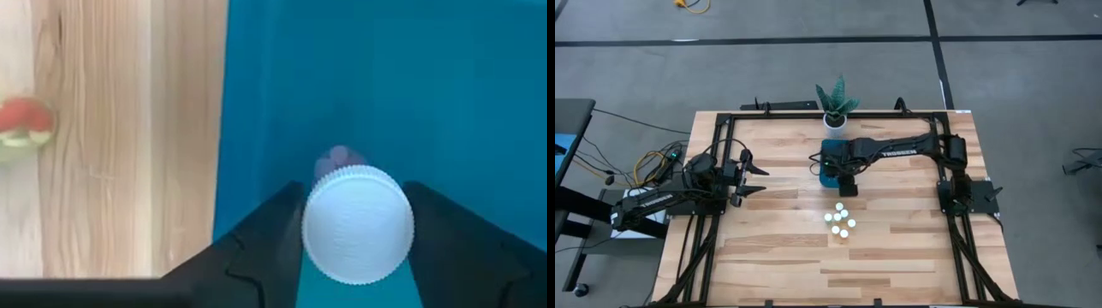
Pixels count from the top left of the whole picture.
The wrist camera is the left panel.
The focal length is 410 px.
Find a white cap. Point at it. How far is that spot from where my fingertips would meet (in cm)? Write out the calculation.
Where the fingertips would meet: pixel (357, 196), depth ≈ 10.9 cm
White cap: pixel (359, 226), depth ≈ 9.1 cm
Forward = object depth − fingertip depth = 9.1 − 10.9 = -1.8 cm
Right of the fingertips ≈ -0.1 cm
Down from the fingertips ≈ 0.4 cm
Total distance = √(forward² + right² + down²) = √((-1.8)² + (-0.1)² + 0.4²) = 1.8 cm
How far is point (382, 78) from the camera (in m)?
0.17
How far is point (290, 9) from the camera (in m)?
0.16
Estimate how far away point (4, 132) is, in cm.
14.3
